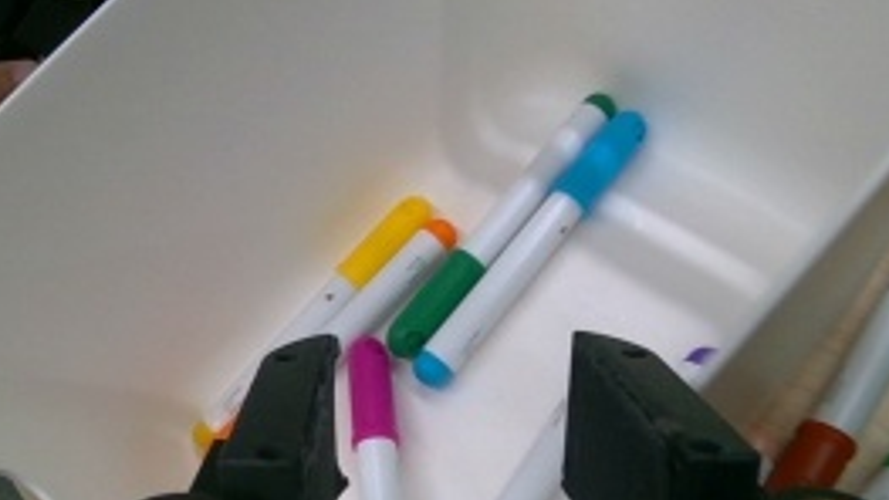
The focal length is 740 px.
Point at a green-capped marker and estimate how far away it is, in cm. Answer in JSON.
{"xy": [454, 282], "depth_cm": 28.4}
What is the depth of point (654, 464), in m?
0.074
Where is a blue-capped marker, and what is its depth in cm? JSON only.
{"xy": [613, 146], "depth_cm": 27.8}
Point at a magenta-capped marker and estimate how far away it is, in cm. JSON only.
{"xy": [370, 363], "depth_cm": 28.0}
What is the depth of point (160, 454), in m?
0.284
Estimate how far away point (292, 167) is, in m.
0.275
